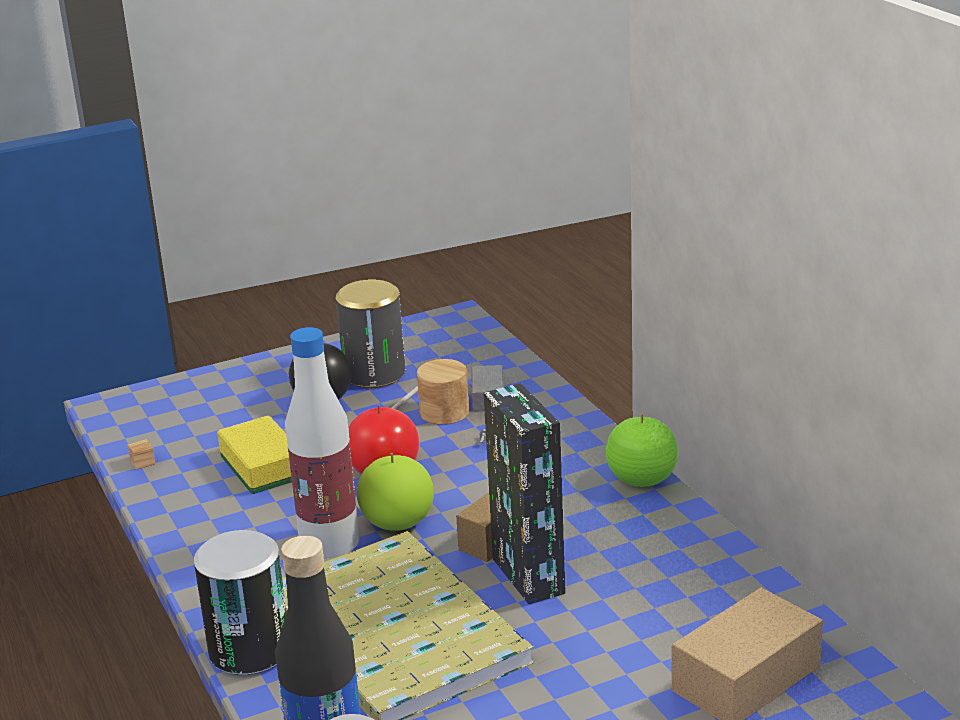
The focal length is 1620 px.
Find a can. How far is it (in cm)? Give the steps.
Location: (371, 332)
Opposite edges: (366, 280), (375, 387)
Span in pixels = sqrt((375 - 366)^2 + (387 - 280)^2) = 107 px
Real span: about 12.6 cm
Depth = focal length * real span / span in pixels = 1620 * 12.6 / 107 = 190.8 cm
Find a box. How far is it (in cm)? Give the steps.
Location: (525, 492)
Opposite edges: (520, 383), (532, 603)
Span in pixels = sqrt((532 - 520)^2 + (603 - 383)^2) = 220 px
Real span: about 20.5 cm
Depth = focal length * real span / span in pixels = 1620 * 20.5 / 220 = 151.0 cm
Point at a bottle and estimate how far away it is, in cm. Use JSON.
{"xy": [313, 641], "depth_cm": 121.7}
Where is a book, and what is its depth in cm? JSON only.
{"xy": [416, 629], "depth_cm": 145.9}
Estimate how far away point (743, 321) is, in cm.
198.1
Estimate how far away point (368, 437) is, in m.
1.68
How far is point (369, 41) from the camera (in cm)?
387.5
